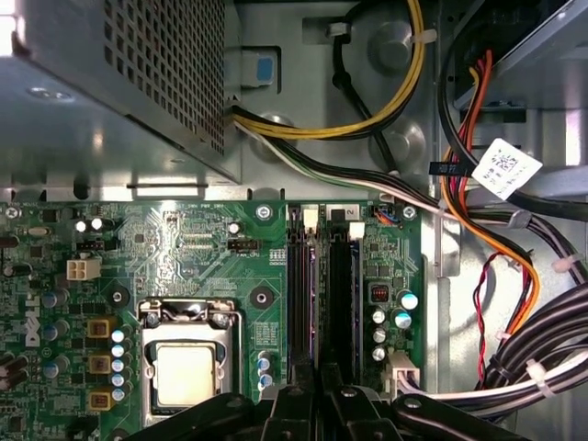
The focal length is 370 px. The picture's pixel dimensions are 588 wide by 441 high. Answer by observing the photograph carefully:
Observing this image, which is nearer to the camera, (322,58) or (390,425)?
(390,425)

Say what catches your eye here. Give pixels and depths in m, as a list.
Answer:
- silver-capped processor socket (184, 367): 0.180 m
- green motherboard (184, 248): 0.186 m
- white end clips (356, 229): 0.166 m

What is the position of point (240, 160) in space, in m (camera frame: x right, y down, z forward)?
(-0.027, -0.034, 0.191)

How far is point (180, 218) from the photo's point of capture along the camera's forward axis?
18.7cm

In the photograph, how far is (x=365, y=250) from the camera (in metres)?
0.182

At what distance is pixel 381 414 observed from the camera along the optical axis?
9.5 cm

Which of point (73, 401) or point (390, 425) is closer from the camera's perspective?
point (390, 425)

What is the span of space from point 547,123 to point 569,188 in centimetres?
11.5

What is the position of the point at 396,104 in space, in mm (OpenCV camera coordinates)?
(43, -50, 152)

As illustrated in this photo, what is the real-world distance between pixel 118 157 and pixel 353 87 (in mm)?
128

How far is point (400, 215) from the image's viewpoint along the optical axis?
0.594ft

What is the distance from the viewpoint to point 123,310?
18.7cm

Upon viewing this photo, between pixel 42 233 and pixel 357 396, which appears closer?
pixel 357 396

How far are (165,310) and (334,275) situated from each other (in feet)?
0.286

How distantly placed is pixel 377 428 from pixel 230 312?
112 mm

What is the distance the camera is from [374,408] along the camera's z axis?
9.7 cm

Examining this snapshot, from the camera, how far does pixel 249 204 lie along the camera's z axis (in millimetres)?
185

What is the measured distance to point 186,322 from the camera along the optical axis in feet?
0.597
